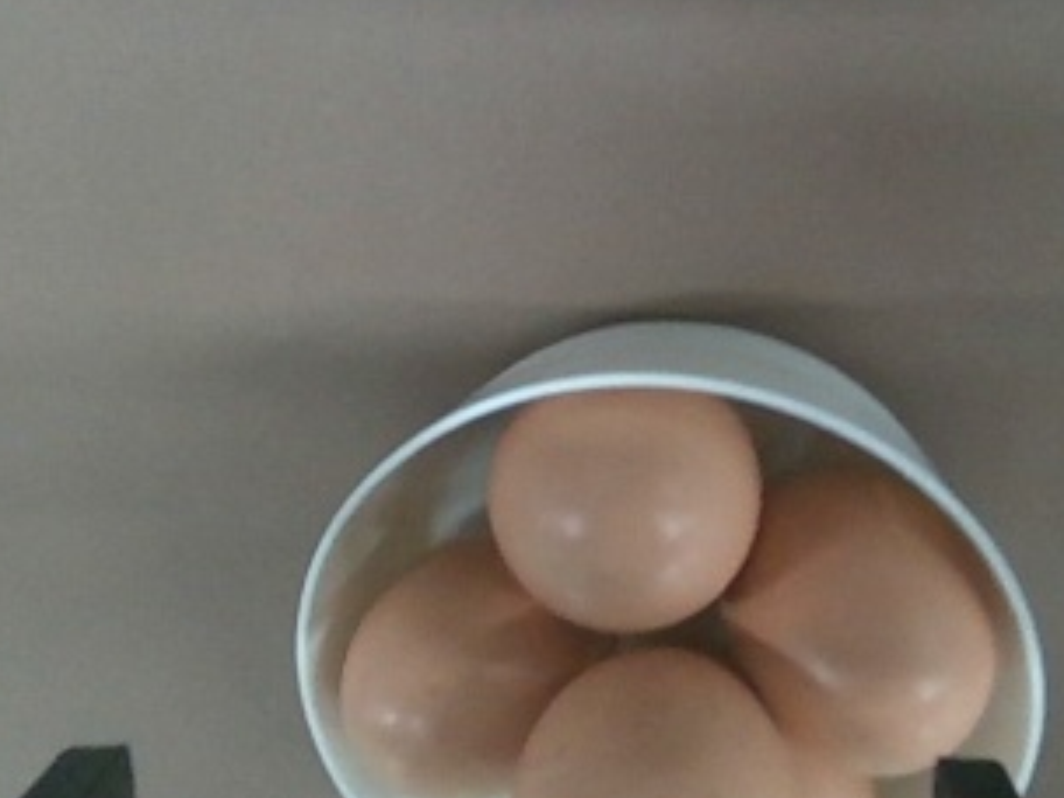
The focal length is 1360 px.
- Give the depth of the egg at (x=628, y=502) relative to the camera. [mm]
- Around 194 mm.
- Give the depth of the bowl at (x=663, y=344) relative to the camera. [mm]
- Around 220 mm.
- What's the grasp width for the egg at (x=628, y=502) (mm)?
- Maybe 41 mm.
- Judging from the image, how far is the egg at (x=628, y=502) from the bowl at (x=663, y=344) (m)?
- It comes to 0.034 m.
